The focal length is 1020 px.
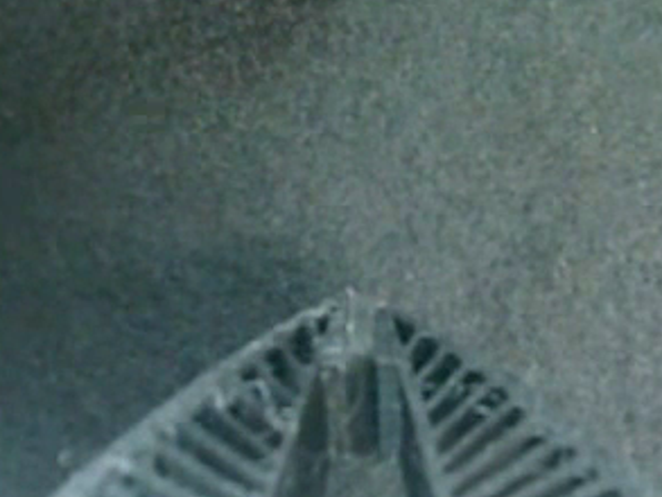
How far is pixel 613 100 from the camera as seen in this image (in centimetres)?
13.6

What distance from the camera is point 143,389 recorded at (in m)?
0.139

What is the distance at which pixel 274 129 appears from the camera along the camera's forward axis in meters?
0.140

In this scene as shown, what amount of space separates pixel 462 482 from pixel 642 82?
67 mm

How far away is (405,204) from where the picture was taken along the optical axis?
13.8 centimetres

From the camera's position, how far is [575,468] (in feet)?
0.319

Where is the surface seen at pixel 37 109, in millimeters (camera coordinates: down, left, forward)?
(-19, 40, 143)

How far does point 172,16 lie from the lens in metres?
0.142

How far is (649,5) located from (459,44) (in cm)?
2.7

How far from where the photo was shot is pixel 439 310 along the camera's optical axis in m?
0.137

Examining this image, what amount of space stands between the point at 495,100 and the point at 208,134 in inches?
1.56

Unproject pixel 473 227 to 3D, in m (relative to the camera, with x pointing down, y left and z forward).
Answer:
(-0.003, -0.019, 0.137)

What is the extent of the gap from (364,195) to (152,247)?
2.9 centimetres

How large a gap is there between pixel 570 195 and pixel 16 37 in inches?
3.10

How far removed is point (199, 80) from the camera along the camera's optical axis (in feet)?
0.463

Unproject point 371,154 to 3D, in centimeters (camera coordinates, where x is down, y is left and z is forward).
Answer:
(-1.3, -0.5, 13.9)

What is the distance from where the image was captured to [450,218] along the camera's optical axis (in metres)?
0.137
